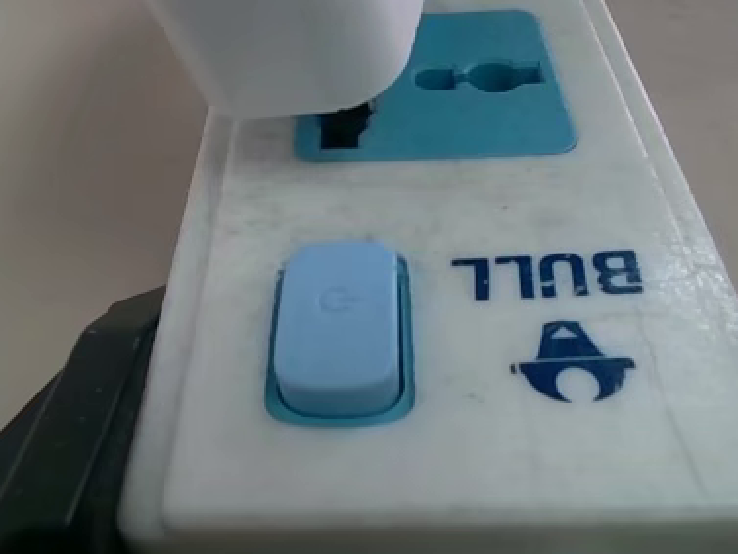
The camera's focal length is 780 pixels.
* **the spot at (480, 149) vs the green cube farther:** Not found
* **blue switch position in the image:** (339, 333)
